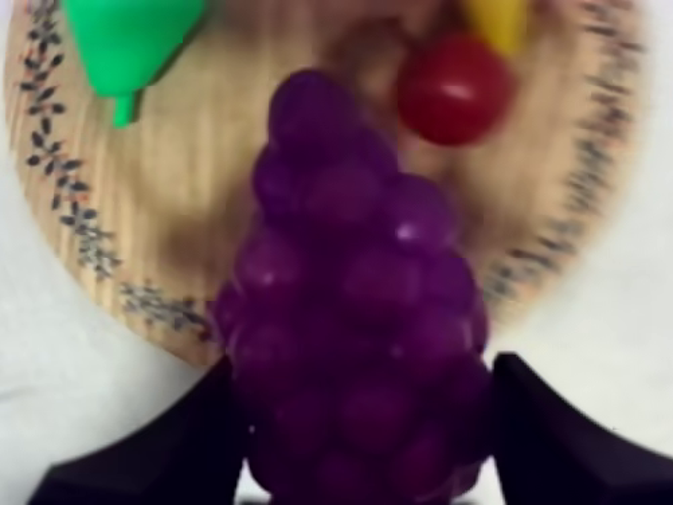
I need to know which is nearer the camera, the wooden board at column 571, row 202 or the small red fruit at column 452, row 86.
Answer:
small red fruit
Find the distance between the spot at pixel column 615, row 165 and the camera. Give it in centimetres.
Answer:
21.4
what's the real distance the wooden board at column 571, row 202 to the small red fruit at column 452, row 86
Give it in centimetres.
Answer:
8.6
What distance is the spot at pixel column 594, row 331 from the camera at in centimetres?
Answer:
24.6
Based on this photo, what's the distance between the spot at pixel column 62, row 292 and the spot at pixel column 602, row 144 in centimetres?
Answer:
26.7
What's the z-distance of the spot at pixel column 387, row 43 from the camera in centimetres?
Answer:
21.0
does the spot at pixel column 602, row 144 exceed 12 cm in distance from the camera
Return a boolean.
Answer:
true
